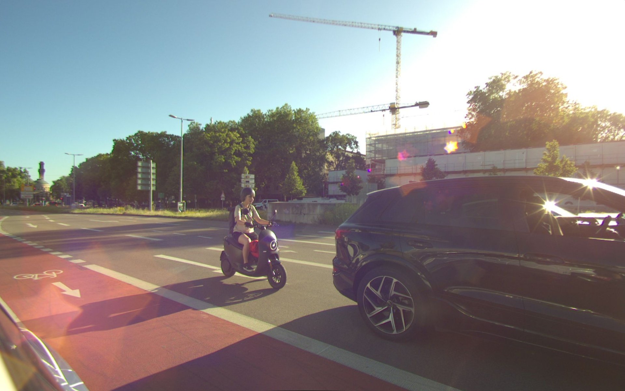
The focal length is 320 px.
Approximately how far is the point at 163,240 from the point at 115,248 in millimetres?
1890

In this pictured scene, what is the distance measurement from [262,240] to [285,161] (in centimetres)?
6923

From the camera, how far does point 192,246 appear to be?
1051cm

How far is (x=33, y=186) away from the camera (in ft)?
226

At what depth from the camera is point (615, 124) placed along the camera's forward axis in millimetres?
51830

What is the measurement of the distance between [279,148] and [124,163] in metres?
38.6

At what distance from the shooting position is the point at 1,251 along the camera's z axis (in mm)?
9882

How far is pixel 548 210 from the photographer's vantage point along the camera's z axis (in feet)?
10.6

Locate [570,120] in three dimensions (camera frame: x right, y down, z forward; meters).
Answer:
(36.52, -10.04, 45.08)

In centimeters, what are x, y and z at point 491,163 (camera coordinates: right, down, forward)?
(2515, -416, 4449)

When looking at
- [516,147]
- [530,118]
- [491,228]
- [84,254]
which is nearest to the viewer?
[491,228]

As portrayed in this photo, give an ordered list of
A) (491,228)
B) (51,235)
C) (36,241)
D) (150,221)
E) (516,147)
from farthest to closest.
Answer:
1. (516,147)
2. (150,221)
3. (51,235)
4. (36,241)
5. (491,228)

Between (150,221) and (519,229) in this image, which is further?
(150,221)

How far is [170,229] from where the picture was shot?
54.7 feet

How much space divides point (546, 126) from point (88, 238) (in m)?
57.8

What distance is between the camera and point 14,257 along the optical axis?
28.7 ft

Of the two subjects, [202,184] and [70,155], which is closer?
[70,155]

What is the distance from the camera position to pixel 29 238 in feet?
44.9

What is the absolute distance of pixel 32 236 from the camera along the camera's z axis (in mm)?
14211

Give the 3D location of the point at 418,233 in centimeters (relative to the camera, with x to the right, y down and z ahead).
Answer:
(110, 38, 321)

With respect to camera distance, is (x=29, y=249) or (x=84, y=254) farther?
(x=29, y=249)

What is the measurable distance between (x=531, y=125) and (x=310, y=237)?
5511cm

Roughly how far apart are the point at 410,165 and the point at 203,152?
36876 millimetres
